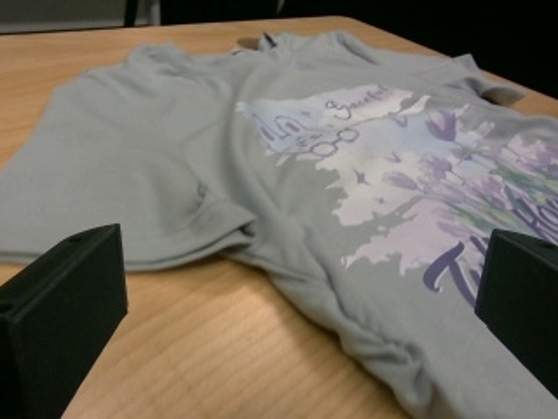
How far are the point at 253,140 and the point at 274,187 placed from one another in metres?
0.054

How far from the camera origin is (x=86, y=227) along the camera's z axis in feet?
0.591

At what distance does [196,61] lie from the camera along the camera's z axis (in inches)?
13.86

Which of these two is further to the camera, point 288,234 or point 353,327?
point 288,234

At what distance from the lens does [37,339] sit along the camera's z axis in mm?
59

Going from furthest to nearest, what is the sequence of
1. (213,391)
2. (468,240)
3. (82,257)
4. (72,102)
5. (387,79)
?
(387,79), (72,102), (468,240), (213,391), (82,257)

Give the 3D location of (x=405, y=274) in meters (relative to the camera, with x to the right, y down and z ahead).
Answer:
(0.063, 0.033, 0.192)

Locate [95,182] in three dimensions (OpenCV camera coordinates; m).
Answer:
(-0.103, -0.015, 0.207)

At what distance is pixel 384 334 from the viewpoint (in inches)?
6.41

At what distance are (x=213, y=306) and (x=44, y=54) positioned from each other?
30.7cm

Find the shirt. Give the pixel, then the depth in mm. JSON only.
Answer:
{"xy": [311, 157], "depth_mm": 235}

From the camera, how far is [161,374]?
0.134 m

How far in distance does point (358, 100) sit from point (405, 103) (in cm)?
4.1

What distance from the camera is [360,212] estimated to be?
0.732 feet

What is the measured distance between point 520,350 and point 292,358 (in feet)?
0.276

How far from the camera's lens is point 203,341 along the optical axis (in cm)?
14.7

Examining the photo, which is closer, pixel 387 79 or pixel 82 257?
pixel 82 257

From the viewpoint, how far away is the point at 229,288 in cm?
16.8
